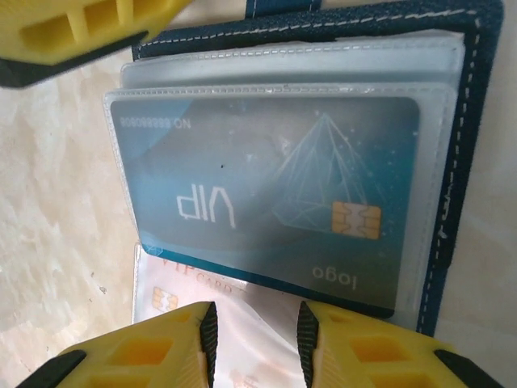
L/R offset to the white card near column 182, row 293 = Left by 0.028 m.
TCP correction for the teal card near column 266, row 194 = Right by 0.002 m; up by 0.037 m.
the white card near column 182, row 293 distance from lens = 0.114 m.
